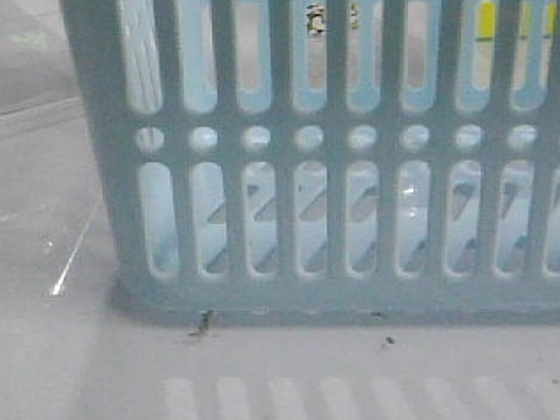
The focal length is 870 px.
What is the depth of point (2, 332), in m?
0.353
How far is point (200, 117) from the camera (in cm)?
30.6
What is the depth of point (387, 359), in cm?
33.9
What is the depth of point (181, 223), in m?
0.327
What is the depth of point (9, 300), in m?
0.370
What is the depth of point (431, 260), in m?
0.335
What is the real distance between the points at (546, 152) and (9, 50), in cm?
45.0
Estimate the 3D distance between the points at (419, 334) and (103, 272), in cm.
14.4
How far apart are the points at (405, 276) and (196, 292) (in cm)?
8.2
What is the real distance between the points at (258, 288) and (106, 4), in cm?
12.7
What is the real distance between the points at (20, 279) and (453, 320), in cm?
19.0
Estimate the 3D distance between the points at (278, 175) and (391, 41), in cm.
6.7
